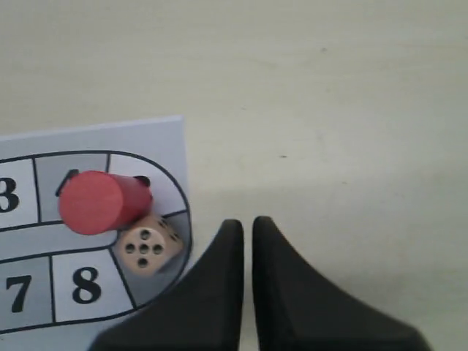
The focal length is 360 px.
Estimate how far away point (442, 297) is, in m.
0.229
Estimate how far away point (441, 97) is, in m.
0.243
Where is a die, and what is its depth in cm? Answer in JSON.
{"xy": [150, 243], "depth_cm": 21.3}
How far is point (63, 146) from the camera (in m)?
0.249
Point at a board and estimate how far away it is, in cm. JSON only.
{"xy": [69, 287], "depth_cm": 24.0}
